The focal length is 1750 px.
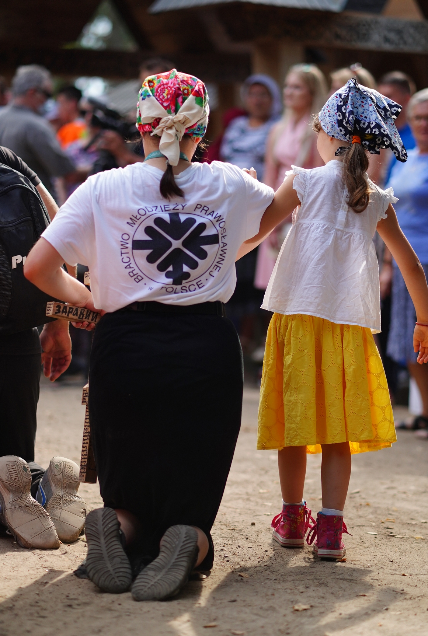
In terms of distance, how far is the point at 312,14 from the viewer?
49.6ft

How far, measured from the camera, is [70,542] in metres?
6.61

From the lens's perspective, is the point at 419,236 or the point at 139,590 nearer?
the point at 139,590

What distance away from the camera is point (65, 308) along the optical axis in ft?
18.9

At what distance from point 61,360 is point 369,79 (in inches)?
207

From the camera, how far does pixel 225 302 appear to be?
5.82m

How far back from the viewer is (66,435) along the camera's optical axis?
34.9 ft

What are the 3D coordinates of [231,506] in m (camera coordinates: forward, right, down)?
(7.84, 0.08, 0.85)

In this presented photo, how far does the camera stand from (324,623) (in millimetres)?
5124

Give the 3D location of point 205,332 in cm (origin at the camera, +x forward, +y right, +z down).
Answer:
(566, -3, 5)

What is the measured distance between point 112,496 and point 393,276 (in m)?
6.25

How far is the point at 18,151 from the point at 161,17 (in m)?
8.26

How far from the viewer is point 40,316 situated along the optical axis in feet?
21.7

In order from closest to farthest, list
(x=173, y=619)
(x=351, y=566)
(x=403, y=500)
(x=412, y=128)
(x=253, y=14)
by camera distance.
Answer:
(x=173, y=619), (x=351, y=566), (x=403, y=500), (x=412, y=128), (x=253, y=14)

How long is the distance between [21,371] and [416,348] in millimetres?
1560

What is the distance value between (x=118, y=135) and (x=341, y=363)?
25.5 ft

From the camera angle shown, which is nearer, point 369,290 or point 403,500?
point 369,290

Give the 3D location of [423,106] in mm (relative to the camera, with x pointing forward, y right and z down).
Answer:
(10877, 1307, -1317)

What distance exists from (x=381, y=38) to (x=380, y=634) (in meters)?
11.7

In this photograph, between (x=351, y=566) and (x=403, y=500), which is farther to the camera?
(x=403, y=500)

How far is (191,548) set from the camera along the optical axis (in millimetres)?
5325

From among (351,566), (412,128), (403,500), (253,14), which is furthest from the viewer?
(253,14)

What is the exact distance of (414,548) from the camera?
22.4ft
